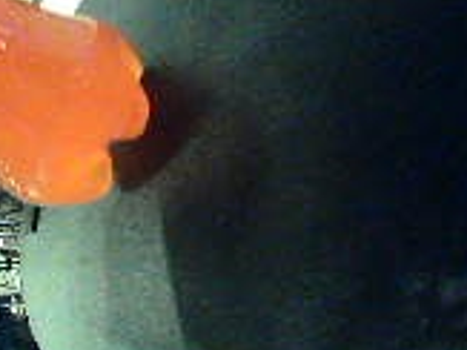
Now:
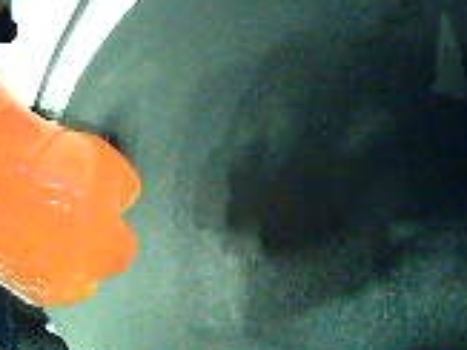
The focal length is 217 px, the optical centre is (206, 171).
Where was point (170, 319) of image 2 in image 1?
[75, 305]
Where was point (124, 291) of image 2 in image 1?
[52, 284]
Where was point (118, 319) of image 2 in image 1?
[53, 315]
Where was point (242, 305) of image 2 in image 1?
[108, 276]
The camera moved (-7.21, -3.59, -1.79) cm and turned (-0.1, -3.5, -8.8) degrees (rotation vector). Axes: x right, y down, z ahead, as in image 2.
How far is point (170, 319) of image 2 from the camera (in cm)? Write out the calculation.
Same point in image 1: (75, 305)
Lens distortion: too large to triangulate
Depth ≈ 14.9 cm
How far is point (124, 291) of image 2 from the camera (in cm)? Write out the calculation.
Same point in image 1: (52, 284)
Lens distortion: too large to triangulate
Depth ≈ 19.6 cm
